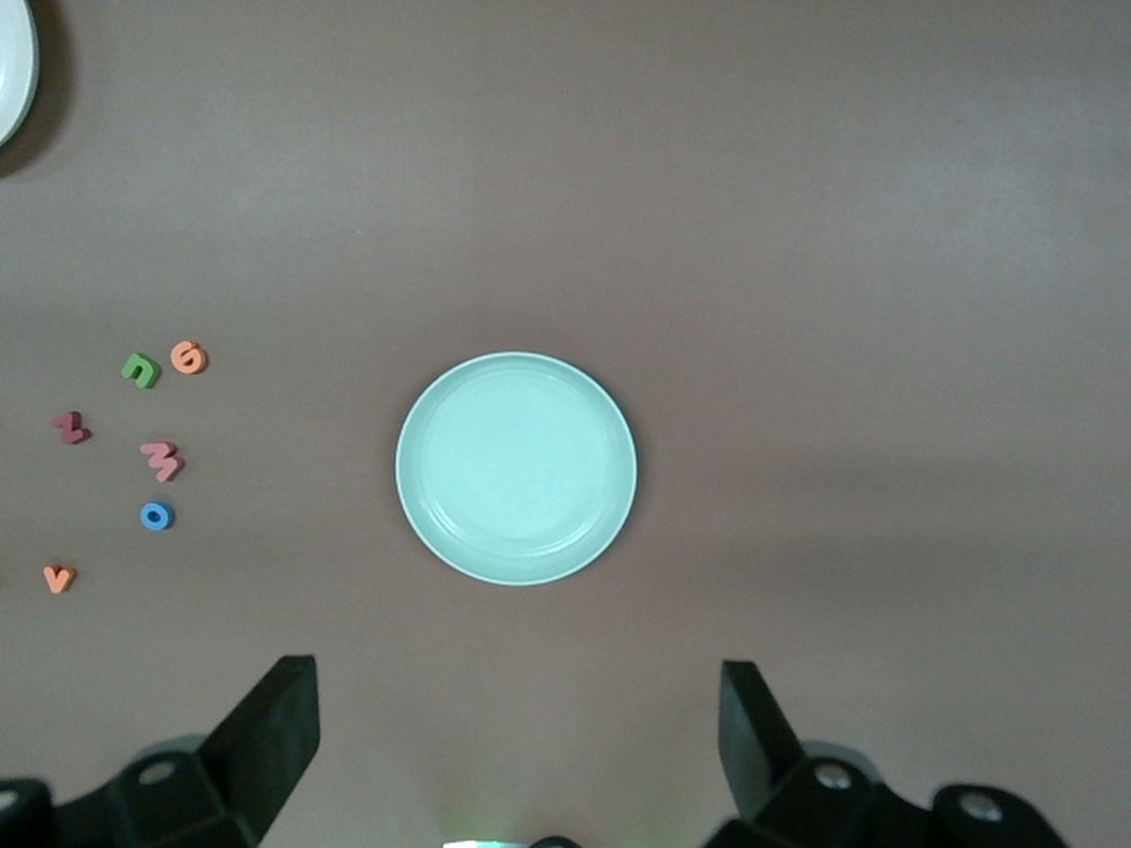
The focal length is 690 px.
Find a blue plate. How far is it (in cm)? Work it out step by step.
Pixel: (516, 454)
Edge pixels: (396, 469), (635, 469)
Span in pixels = 635 - 396 = 239 px
Physical span ≈ 19.8 cm
Depth = focal length · physical span / span in pixels = 690 · 19.8 / 239 = 57.2 cm
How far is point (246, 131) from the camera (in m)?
0.54
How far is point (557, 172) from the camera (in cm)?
54.3
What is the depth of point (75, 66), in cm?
53.7
